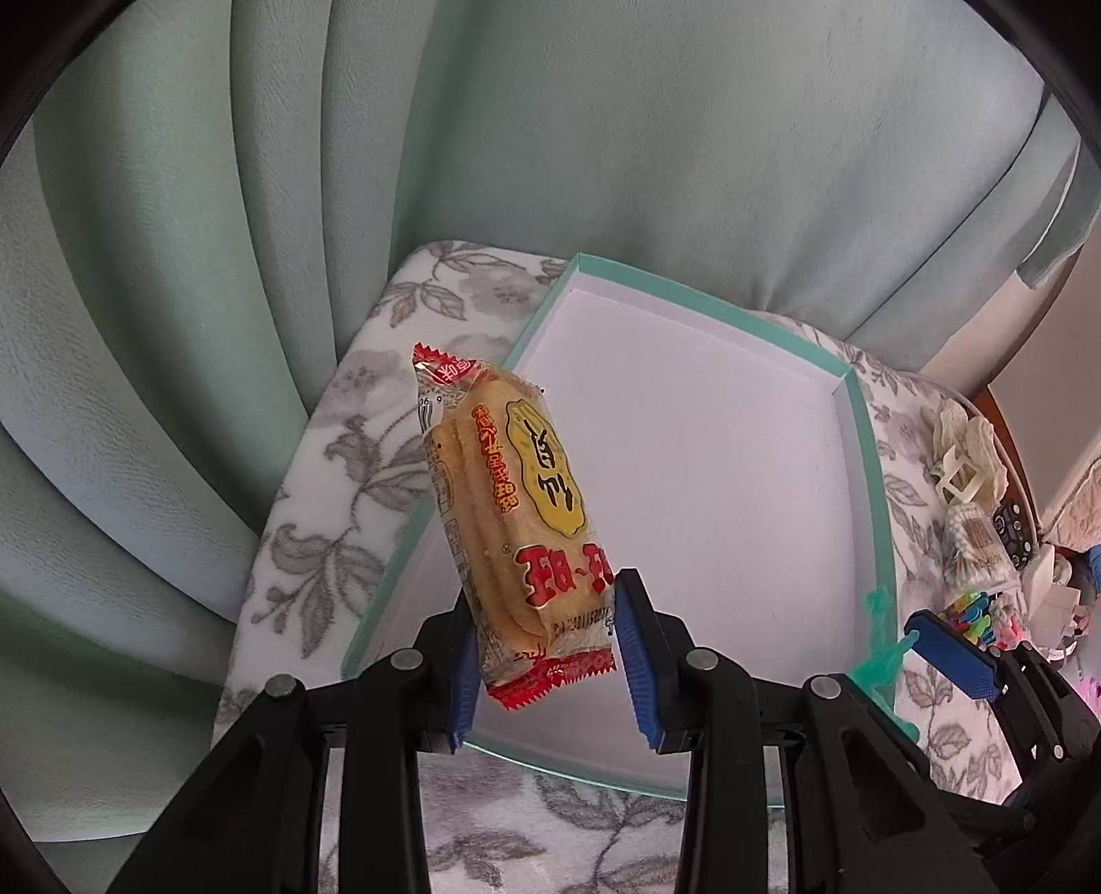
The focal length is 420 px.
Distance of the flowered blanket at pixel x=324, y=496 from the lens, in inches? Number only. 7.1
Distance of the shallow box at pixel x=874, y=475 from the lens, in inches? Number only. 8.1
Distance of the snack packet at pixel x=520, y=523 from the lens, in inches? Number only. 3.9
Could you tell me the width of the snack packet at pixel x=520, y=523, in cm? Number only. 3.9
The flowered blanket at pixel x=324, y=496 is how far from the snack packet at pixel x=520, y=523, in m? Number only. 0.129
